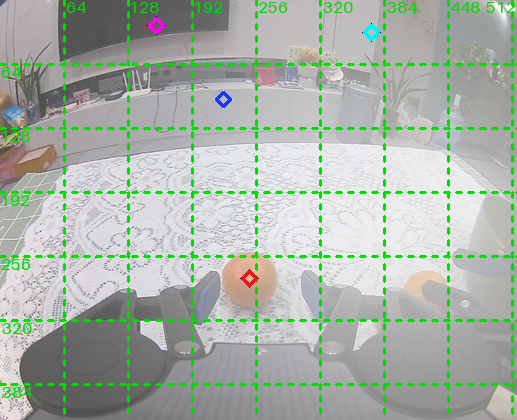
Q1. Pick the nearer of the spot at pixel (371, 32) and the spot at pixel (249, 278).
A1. The spot at pixel (249, 278) is in front.

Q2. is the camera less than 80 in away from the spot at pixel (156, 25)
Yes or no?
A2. Yes

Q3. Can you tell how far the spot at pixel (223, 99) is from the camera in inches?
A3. Roughly 56.1 in from the viewpoint.

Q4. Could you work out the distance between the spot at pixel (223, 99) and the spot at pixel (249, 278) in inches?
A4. 57.7 in or so.

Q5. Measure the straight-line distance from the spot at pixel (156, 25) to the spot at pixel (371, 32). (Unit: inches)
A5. Close to 63.6 in.

